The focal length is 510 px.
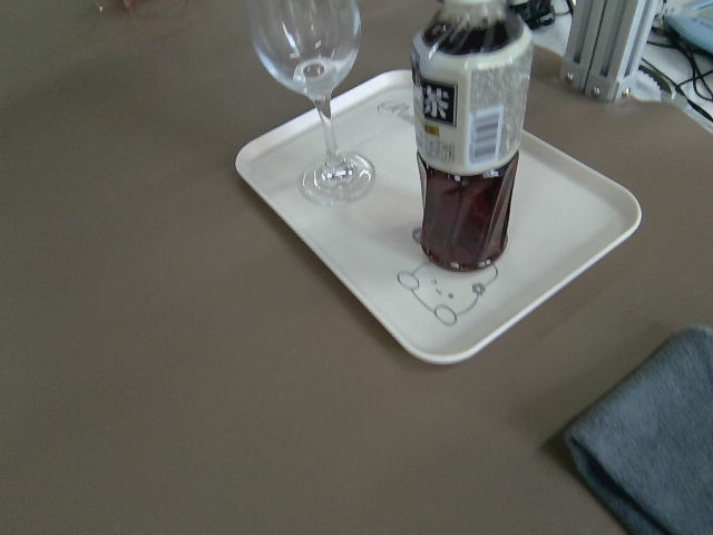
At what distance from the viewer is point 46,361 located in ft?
1.259

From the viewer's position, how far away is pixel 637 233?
0.386 metres

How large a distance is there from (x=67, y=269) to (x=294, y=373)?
237 millimetres

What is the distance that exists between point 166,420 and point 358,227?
203 millimetres

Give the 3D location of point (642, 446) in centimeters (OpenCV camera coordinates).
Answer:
(15.4, 9.8, 27.8)

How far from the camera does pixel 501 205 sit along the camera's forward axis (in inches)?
13.44

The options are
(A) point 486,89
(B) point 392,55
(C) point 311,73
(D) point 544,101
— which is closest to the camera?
(A) point 486,89

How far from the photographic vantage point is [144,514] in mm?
305

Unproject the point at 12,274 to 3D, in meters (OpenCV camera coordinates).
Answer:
(-0.301, 0.008, 0.447)

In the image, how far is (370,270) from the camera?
39.7cm

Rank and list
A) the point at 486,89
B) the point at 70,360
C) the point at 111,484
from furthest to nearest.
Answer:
the point at 70,360, the point at 111,484, the point at 486,89

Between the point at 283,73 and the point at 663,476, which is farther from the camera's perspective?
the point at 283,73

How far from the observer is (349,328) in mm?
368

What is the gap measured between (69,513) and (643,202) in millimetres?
456

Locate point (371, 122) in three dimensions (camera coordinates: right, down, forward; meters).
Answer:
(0.014, -0.144, 0.515)

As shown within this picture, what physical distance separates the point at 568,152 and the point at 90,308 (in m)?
0.421

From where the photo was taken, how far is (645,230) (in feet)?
1.269

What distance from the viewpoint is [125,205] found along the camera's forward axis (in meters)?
0.486

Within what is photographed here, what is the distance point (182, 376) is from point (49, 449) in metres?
0.094

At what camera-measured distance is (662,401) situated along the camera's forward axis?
292mm

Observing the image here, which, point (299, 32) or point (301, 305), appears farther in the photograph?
point (301, 305)

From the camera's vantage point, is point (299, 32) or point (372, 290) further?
point (372, 290)

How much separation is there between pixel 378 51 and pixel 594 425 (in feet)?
1.562
